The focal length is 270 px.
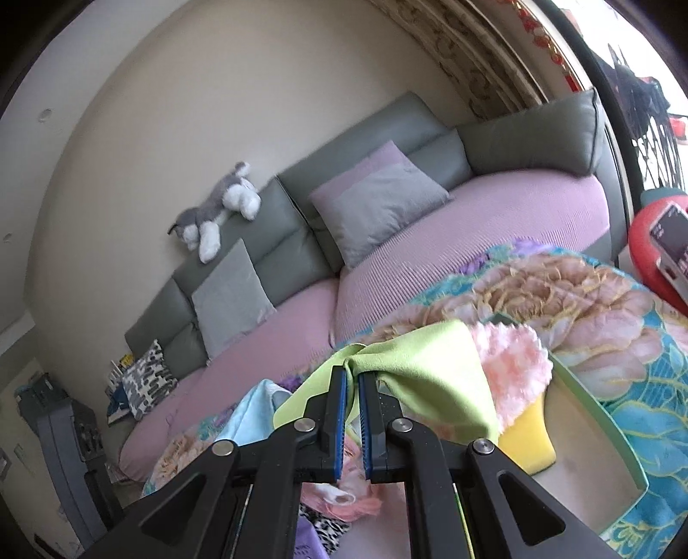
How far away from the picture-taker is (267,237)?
42.18 inches

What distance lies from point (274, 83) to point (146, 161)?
916 mm

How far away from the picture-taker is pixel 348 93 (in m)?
1.052

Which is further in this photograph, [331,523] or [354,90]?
[354,90]

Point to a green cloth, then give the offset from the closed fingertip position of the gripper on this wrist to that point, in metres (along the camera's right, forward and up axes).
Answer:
[430,366], offset (0.035, -0.019, 0.009)

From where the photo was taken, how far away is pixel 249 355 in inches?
28.83

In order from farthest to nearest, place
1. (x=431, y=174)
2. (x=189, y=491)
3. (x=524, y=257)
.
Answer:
(x=431, y=174)
(x=524, y=257)
(x=189, y=491)

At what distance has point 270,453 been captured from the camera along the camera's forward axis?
0.207 feet

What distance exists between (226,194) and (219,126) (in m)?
0.505

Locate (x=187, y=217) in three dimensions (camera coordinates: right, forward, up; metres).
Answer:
(-0.849, 1.150, 0.453)

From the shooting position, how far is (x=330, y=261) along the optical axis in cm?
103.9

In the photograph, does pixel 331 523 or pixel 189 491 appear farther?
pixel 331 523

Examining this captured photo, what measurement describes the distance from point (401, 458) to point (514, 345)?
154 millimetres

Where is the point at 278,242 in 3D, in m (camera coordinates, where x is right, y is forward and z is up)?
(-0.299, 1.076, 0.262)

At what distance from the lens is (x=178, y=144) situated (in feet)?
3.583

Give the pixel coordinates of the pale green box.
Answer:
[602,413]

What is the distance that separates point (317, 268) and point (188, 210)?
82.7 centimetres

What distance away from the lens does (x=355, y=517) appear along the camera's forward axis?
161 mm

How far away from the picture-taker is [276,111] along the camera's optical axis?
3.535 ft
